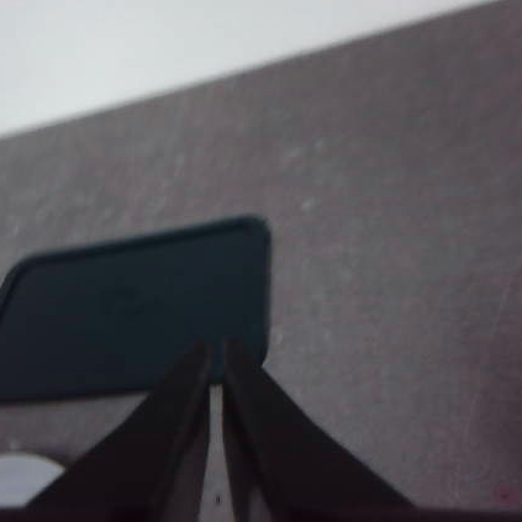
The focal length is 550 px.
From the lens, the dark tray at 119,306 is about 0.478 m away.
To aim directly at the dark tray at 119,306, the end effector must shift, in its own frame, down.
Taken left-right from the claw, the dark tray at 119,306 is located 0.081 m left.
